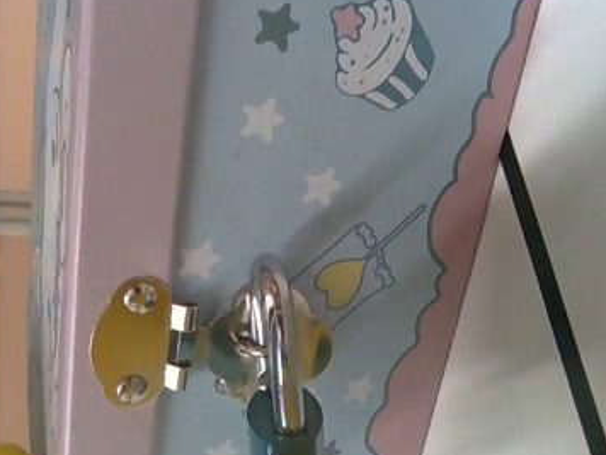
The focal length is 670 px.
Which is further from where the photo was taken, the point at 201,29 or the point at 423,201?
the point at 423,201

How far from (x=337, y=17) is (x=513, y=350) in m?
0.064

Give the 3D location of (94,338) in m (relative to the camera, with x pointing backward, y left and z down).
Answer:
(-0.108, 0.034, 0.018)

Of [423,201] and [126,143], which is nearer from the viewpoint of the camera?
[126,143]

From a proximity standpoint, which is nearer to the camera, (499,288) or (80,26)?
(80,26)

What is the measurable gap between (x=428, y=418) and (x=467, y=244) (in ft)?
0.128

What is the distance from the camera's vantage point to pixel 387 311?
12.8 centimetres

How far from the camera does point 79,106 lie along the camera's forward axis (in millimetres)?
99

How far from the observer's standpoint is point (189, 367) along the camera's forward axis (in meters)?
0.113

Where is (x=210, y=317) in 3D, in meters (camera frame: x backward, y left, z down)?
(-0.113, 0.016, 0.015)

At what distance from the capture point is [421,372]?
0.446 feet

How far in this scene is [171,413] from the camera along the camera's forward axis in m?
0.116

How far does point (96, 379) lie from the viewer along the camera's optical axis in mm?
110

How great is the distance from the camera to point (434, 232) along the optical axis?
4.96 inches

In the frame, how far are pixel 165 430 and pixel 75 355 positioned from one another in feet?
0.071

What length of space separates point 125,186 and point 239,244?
0.021m

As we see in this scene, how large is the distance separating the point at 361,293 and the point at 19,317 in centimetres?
70.7

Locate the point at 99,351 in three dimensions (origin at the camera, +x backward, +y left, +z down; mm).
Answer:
(-108, 33, 20)

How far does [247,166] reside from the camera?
0.109 m

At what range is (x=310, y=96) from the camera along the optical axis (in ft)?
0.357
